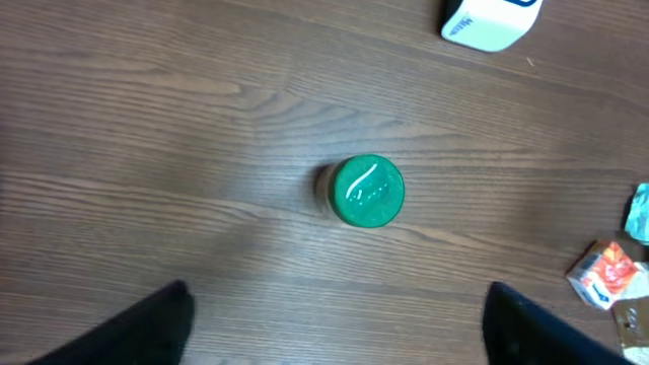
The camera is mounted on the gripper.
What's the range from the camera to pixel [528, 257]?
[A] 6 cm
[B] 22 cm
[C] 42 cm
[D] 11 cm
C

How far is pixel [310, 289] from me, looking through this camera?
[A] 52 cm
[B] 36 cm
B

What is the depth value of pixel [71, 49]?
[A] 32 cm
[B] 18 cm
A

